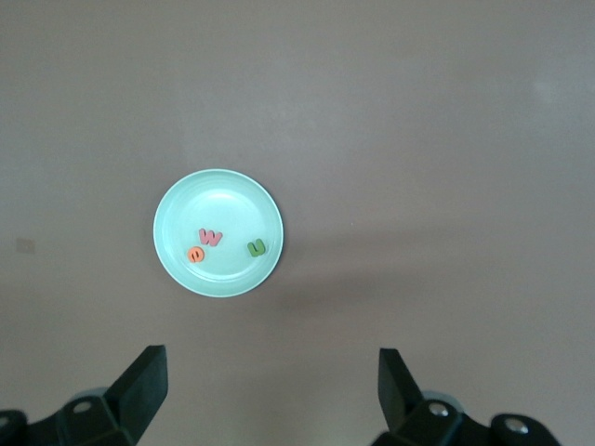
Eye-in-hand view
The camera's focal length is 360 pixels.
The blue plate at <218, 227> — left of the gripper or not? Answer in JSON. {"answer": true}
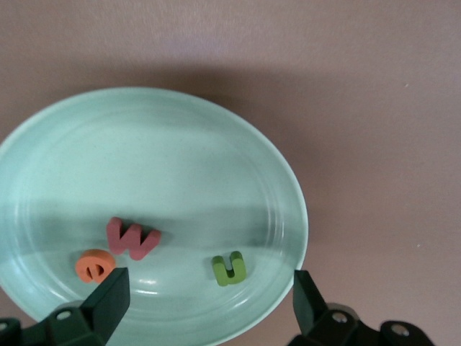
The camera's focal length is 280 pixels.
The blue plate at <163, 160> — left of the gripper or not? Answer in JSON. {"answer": true}
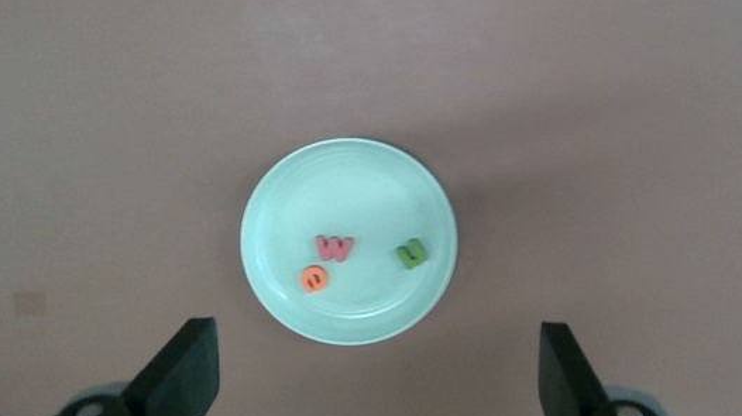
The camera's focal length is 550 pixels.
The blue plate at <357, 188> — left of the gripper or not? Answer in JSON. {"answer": true}
